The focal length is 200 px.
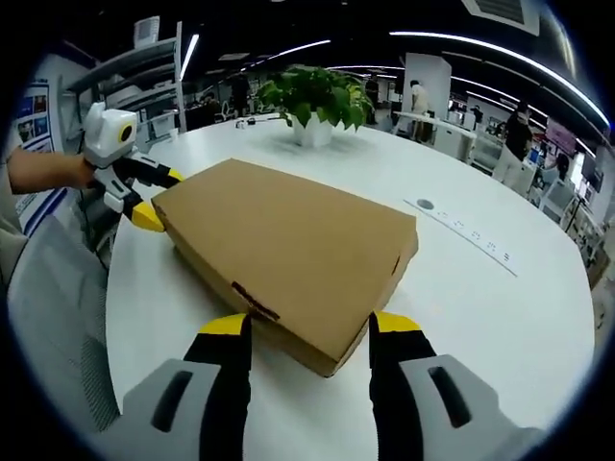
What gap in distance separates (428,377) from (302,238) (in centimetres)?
12.1

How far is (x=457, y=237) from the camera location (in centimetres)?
29.0

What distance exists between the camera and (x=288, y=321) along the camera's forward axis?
0.098m

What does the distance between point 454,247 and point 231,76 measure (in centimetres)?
679.6

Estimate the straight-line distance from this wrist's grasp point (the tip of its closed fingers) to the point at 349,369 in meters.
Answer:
0.083

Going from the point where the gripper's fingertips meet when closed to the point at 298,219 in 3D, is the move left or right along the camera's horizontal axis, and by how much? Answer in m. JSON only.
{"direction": "left", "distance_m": 0.020}

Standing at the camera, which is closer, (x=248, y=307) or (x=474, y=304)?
(x=248, y=307)

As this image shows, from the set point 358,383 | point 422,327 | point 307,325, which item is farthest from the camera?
point 422,327

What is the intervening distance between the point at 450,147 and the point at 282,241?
3087mm

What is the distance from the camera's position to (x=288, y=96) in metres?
0.530

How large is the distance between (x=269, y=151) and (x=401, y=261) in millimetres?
607

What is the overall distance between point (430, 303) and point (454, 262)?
3.78 inches

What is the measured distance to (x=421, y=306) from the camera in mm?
197

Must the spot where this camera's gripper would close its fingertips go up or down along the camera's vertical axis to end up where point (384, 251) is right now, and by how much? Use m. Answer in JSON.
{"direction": "up", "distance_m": 0.038}

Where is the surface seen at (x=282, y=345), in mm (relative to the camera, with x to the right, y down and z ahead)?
(-18, 78, 117)

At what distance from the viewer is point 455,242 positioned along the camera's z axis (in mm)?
280

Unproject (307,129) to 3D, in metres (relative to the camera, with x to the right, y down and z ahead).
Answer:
(-0.002, -0.327, 0.621)

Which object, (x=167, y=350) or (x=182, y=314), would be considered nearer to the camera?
(x=167, y=350)

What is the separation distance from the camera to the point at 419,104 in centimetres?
368.3

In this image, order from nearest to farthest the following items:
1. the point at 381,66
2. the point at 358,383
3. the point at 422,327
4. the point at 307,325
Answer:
the point at 307,325 < the point at 358,383 < the point at 422,327 < the point at 381,66

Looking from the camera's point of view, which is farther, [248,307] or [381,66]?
[381,66]

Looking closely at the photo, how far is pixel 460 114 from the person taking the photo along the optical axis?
10.920 feet

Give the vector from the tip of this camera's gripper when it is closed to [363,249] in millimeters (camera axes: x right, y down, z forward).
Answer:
(28, -40, 11)

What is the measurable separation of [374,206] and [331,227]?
0.053 meters

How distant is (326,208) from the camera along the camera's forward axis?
0.178m

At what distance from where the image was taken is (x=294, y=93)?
0.516 meters

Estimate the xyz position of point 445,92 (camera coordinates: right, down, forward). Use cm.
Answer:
(351.8, -346.1, 344.1)
